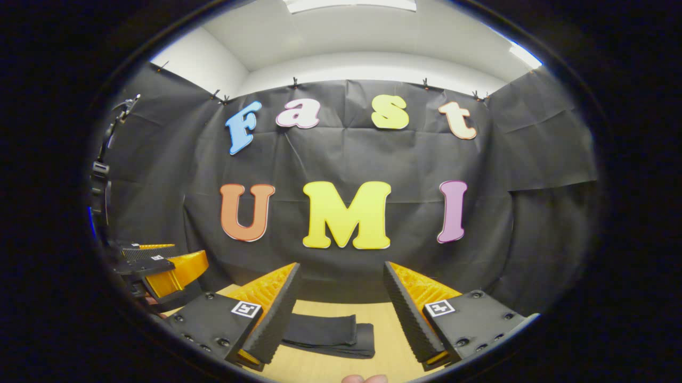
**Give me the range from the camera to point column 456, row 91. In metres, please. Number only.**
0.742

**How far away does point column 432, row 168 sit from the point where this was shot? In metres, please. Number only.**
0.675

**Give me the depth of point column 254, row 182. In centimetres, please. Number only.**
69.1

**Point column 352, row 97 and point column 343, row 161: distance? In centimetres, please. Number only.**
42.5

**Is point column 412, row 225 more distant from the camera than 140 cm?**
no

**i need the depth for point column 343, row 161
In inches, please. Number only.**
27.2

